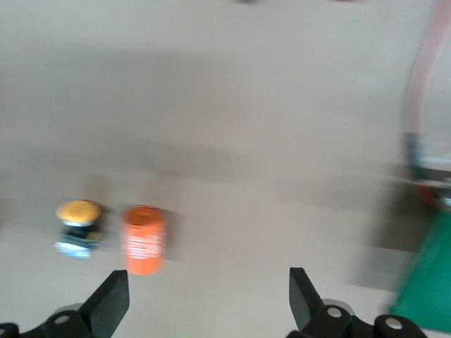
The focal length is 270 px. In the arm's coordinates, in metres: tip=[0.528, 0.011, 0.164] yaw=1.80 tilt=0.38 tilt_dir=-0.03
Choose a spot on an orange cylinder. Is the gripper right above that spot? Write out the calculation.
Orange cylinder: at (144, 239)
Where the gripper would land: (233, 160)
Gap right in the image ≈ -0.107 m
Gap up in the image ≈ -0.090 m
Image right, in the arm's axes = (cos(yaw), sin(yaw)) = (cos(1.80), sin(1.80)) = (-0.227, 0.974)
Image up, in the arm's axes = (-sin(yaw), cos(yaw)) = (-0.974, -0.227)
Move = gap right × image right + gap up × image up = -0.107 × (-0.227, 0.974) + (-0.090) × (-0.974, -0.227) = (0.112, -0.084) m
Goal = tip + move = (0.528, 0.011) + (0.112, -0.084) = (0.640, -0.073) m
Distance to move = √(0.112² + (-0.084)²) = 0.140 m
Lined up (within 0.02 m)? 0.140 ≥ 0.02, so no
